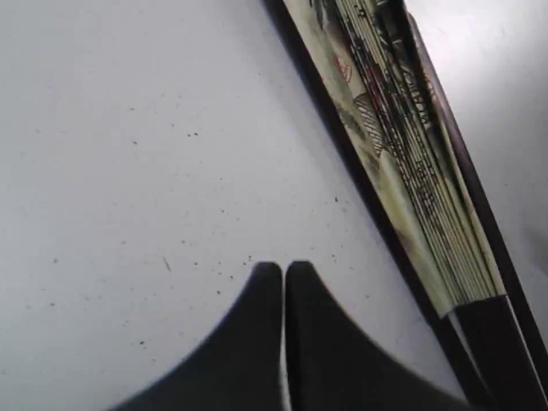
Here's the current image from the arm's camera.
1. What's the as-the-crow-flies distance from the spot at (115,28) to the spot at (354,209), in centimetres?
13.5
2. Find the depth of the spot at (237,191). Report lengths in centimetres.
21.1
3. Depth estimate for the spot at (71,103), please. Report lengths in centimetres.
18.0
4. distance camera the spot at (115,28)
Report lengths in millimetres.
204
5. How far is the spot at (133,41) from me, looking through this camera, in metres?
0.207
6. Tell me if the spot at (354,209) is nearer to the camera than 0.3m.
Yes.
